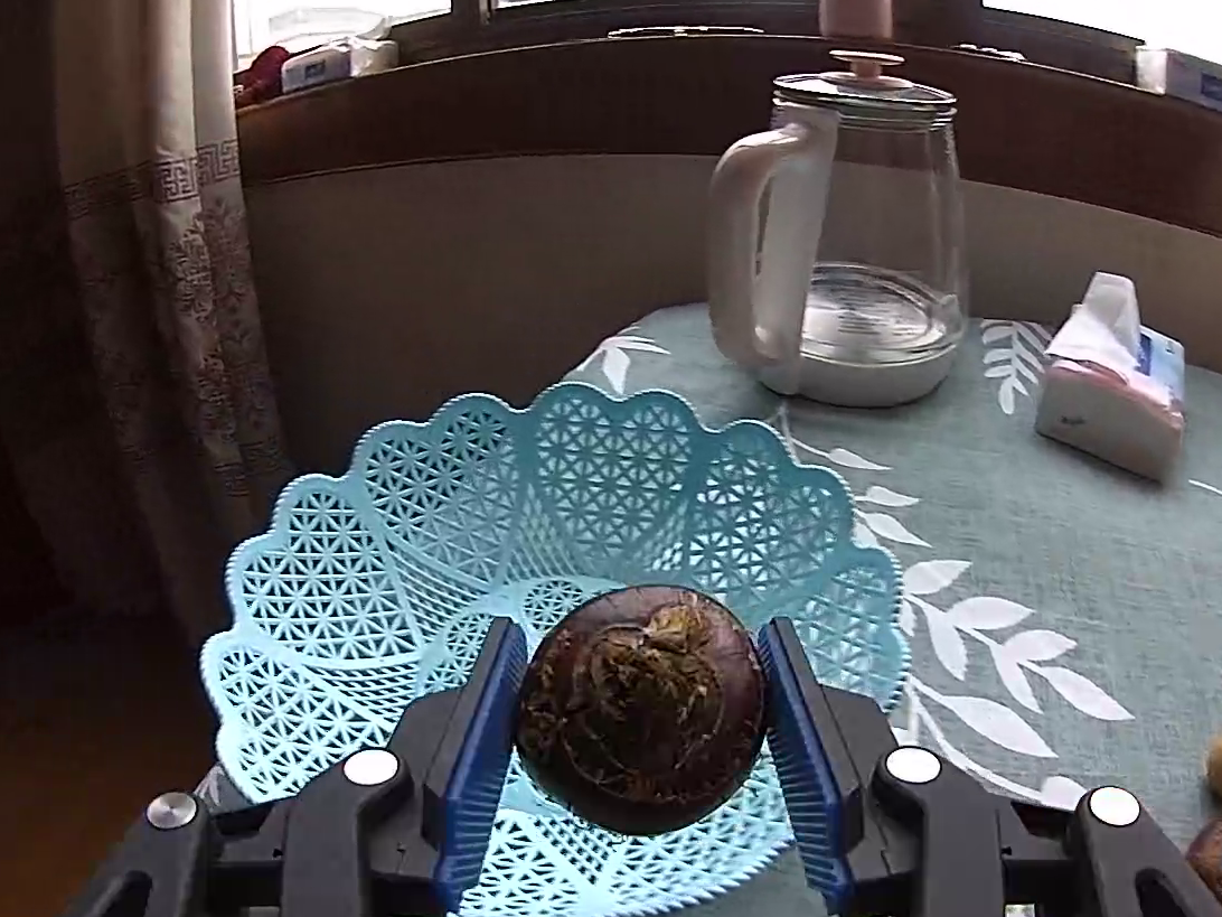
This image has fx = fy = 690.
If a sonar at the camera pinged, whose echo would come back first, the tissue pack or the dark purple passion fruit at 641,707? Return JSON.
Answer: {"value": "the dark purple passion fruit"}
If the dark purple passion fruit at 641,707 drifted to the left in the image and the tissue pack didn't move, would the two get closer horizontally? Return JSON.
Answer: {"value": "no"}
If the camera panned right, would the tissue pack's distance from the centre of the view grow? Return JSON.
Answer: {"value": "no"}
Is `depth(the tissue pack) - depth(the dark purple passion fruit at 641,707)` negative or positive? Return JSON.
Answer: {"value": "positive"}
